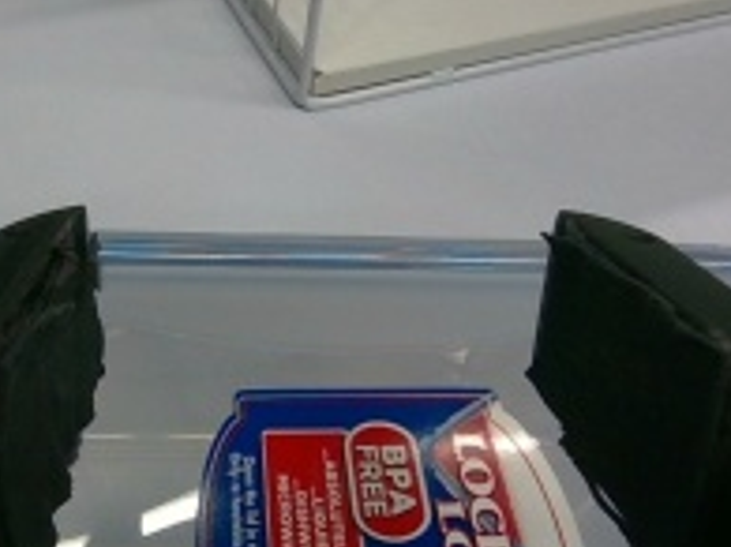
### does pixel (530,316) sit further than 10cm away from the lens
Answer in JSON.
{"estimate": true}

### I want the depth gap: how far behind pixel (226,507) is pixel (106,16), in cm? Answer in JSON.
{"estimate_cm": 18.7}

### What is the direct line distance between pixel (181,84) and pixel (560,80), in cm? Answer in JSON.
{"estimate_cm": 14.2}

